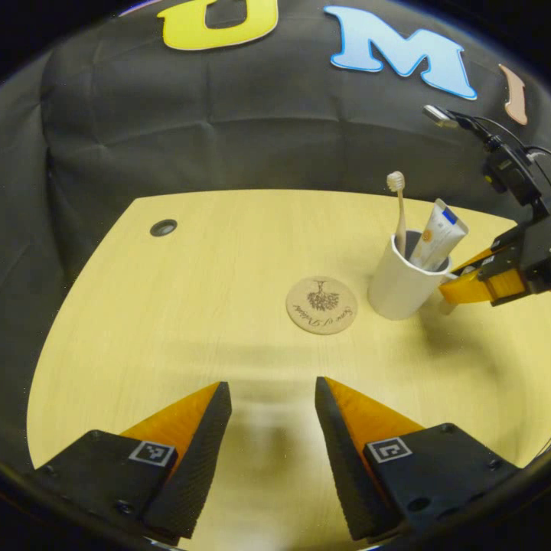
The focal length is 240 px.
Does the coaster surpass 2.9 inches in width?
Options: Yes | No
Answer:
Yes
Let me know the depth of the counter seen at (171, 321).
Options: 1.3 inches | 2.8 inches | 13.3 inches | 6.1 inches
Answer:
13.3 inches
